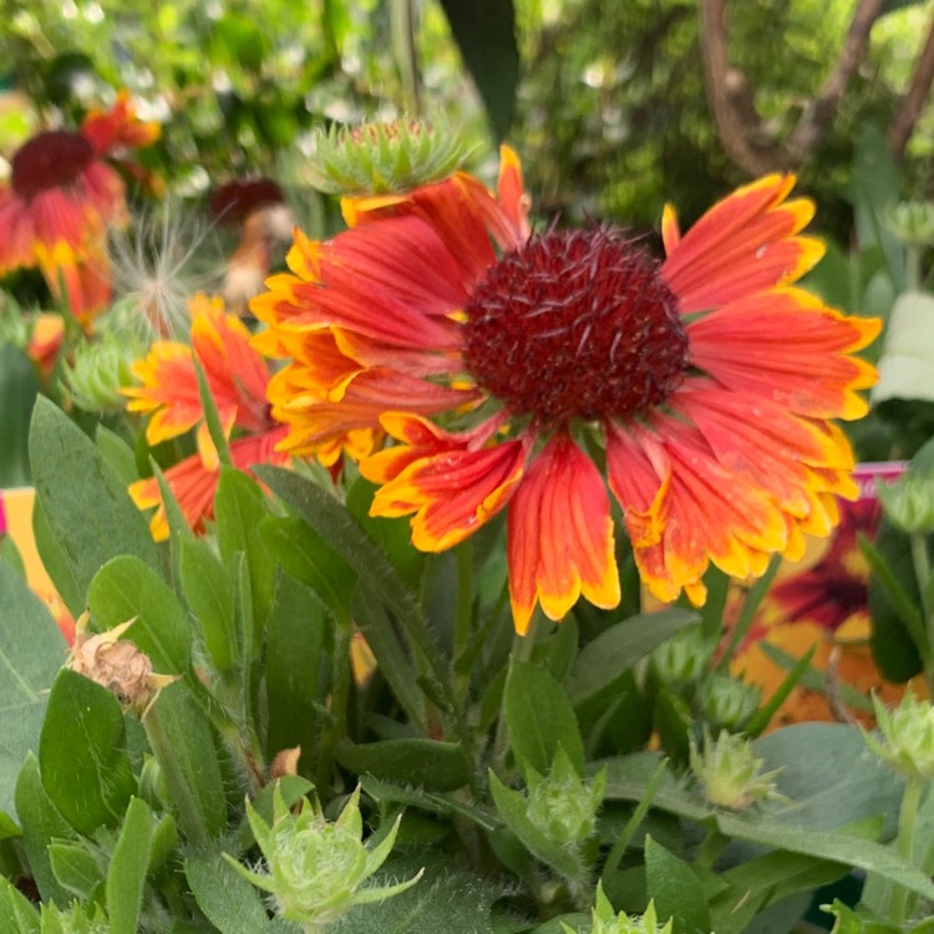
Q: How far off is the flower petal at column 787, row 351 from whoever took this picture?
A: 0.209m
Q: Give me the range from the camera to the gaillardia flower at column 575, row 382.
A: 0.206m
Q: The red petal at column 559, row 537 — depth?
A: 0.189m
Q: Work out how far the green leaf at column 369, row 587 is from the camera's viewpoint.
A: 0.206m
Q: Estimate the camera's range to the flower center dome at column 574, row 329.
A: 0.210m
